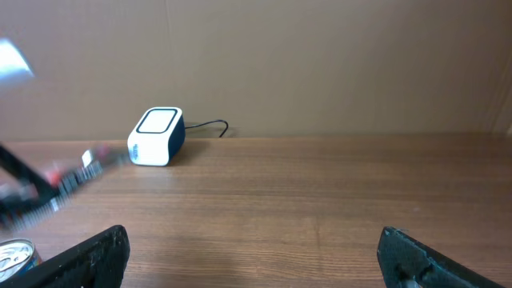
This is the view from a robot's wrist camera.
1. Fingertips: closer than 30 in to the can? (yes/no)
yes
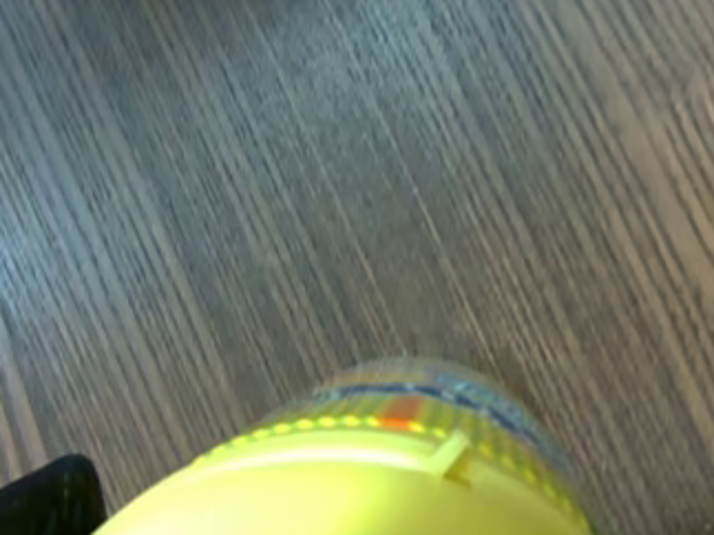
2. Fingertips: closer than 4 in to the can? (yes/no)
yes
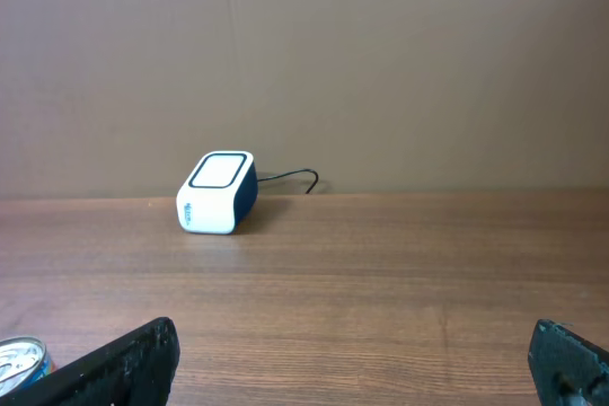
3. Fingertips: closer than 20 in to the can? (yes/no)
yes
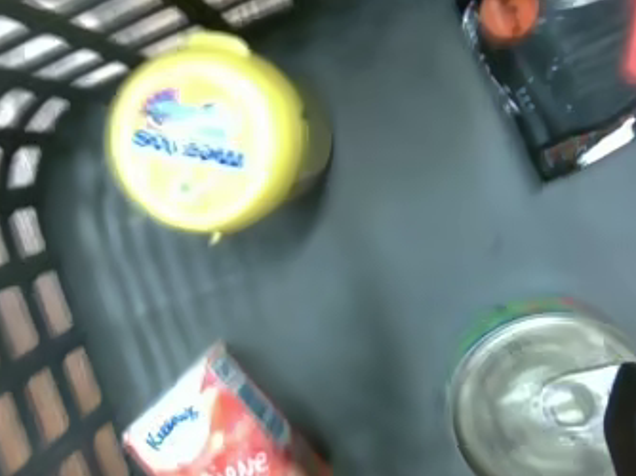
4. Fingertips: closer than 9 in to the can at (541,353)? (yes/no)
yes
